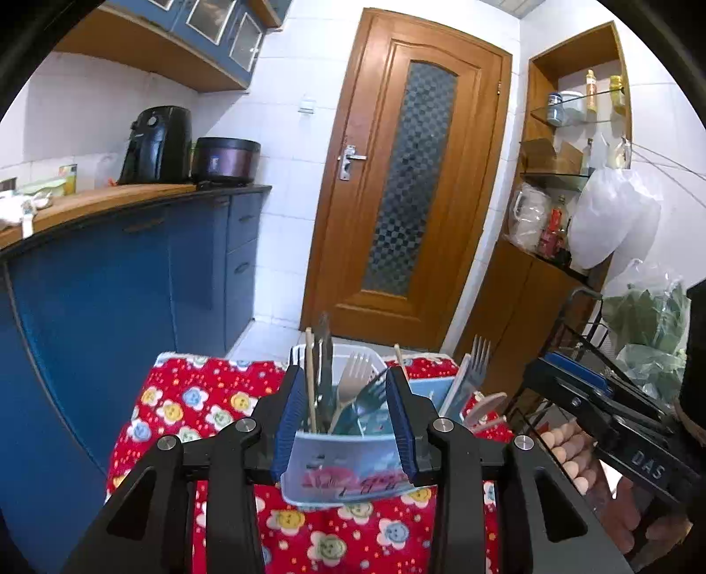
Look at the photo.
line length the dark metal utensil @ <325, 353> to the pale blue plastic utensil holder @ <348, 470> (m) ... 0.108
distance between the red smiley-flower tablecloth @ <185, 397> and the pale pink-beige spoon @ <485, 404> (m) ... 0.380
the pale blue plastic utensil holder @ <348, 470> distance from lens (m) ... 0.207
more remote of pixel <247, 357> and the dark metal utensil @ <325, 353> ... pixel <247, 357>
